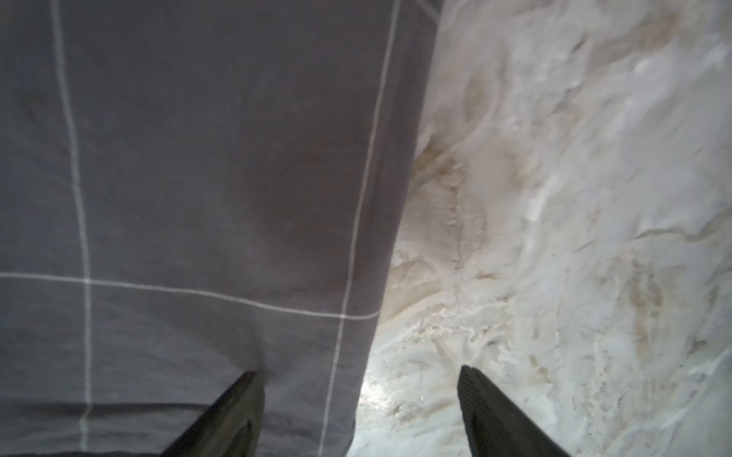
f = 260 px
The left/right gap between the gripper fingers and the folded pillowcase at (218, 178) measures 4.8 centimeters left.
The range from the camera to the folded pillowcase at (218, 178) is 8.5 centimeters.
